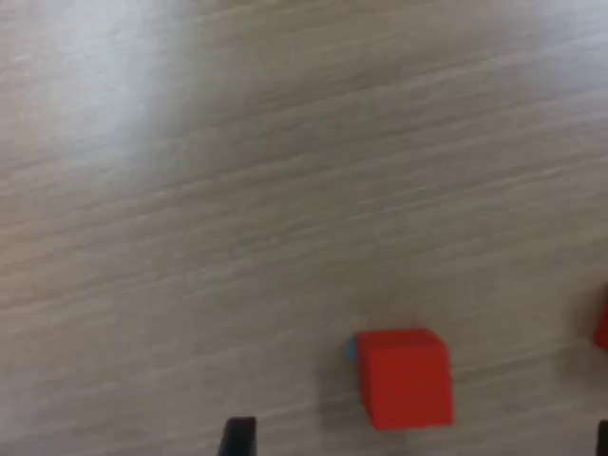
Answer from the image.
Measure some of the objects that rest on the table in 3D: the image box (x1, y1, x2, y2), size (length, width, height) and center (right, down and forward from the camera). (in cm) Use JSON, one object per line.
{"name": "red cube", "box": [357, 329, 453, 430], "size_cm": [2.6, 2.5, 3.1], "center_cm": [3.2, 4.8, 19.4]}

